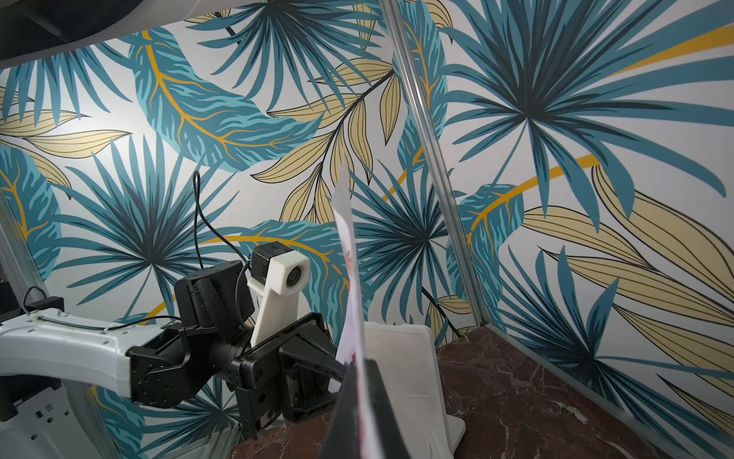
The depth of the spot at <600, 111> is 32.8 cm.
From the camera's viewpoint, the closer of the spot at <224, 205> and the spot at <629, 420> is the spot at <629, 420>.
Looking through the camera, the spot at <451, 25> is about 52.1 cm away.
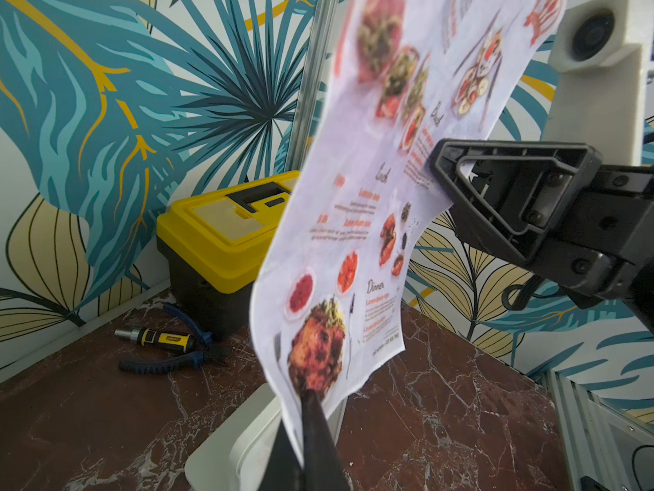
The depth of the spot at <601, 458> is 51.6 cm.
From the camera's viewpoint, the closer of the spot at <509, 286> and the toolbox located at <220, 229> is the toolbox located at <220, 229>.
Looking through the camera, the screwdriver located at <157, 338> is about 39.3 cm away.
